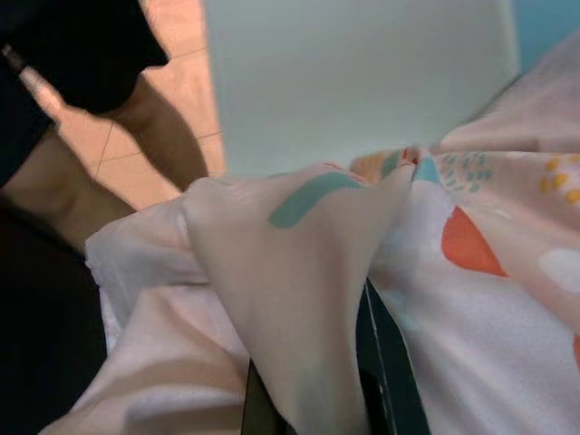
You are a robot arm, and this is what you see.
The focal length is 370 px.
| pixel (179,304) z-depth (cm) | 12.0 |
| pixel (549,345) z-depth (cm) | 7.3 |
| pixel (453,260) z-depth (cm) | 8.8 |
| pixel (352,356) z-depth (cm) | 6.4 |
| pixel (558,417) z-depth (cm) | 7.2 |
| pixel (313,321) z-depth (cm) | 6.6 |
| lens-to-pixel (480,420) distance (cm) | 7.1 |
